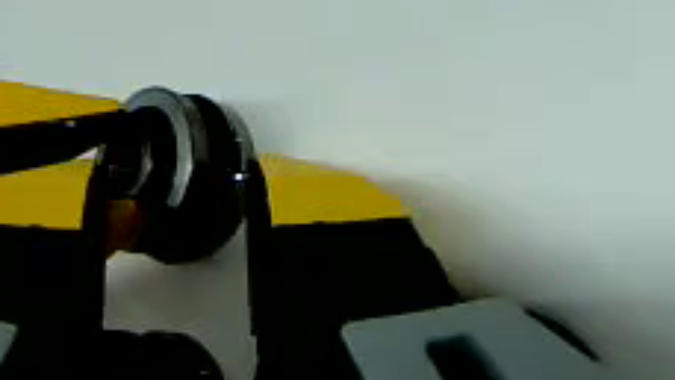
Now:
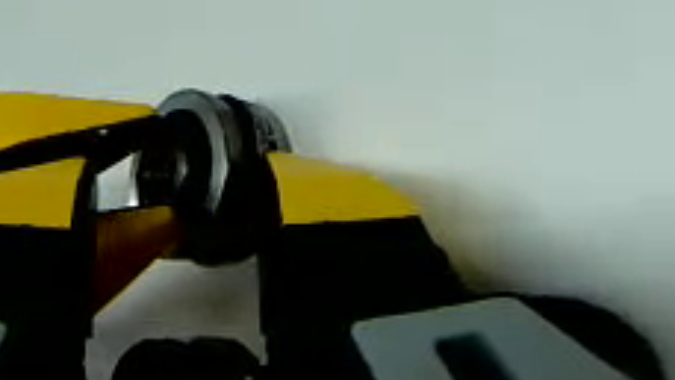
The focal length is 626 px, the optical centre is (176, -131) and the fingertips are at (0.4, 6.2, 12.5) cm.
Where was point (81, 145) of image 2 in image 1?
[58, 138]
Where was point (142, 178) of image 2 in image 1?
[107, 170]
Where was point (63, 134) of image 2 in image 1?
[31, 123]
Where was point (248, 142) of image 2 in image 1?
[219, 142]
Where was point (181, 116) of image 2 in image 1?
[148, 112]
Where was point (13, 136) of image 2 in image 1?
out of view
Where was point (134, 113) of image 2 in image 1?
[101, 107]
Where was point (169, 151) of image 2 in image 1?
[135, 146]
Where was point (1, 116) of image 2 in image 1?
out of view
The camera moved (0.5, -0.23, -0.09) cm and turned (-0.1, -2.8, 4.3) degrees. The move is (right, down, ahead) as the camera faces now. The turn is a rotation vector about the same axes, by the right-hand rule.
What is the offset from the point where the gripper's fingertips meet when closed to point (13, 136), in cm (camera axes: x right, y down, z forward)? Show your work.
Same point in image 1: out of view, so can't triangulate
Depth ≈ 13.9 cm
Right of the camera ≈ -4.0 cm
Down from the camera ≈ 6.5 cm
Offset = (right, down, depth) - fingertips = (-4.0, 6.5, 13.9) - (0.4, 6.2, 12.5) = (-4.4, 0.3, 1.4) cm
Between the fingers? maybe
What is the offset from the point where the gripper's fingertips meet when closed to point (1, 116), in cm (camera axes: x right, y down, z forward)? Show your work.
Same point in image 1: out of view, so can't triangulate
Depth ≈ 14.5 cm
Right of the camera ≈ -4.4 cm
Down from the camera ≈ 6.3 cm
Offset = (right, down, depth) - fingertips = (-4.4, 6.3, 14.5) - (0.4, 6.2, 12.5) = (-4.8, 0.1, 2.0) cm
Between the fingers? no
